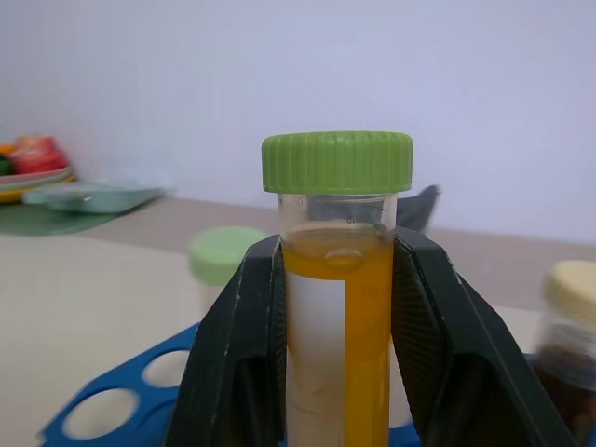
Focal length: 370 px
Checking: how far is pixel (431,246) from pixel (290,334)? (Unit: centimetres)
Best guess: 3.6 centimetres.
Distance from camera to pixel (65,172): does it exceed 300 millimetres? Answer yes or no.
Yes.
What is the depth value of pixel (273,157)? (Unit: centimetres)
7.5 centimetres from the camera.
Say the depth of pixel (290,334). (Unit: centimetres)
About 8.2 centimetres from the camera.
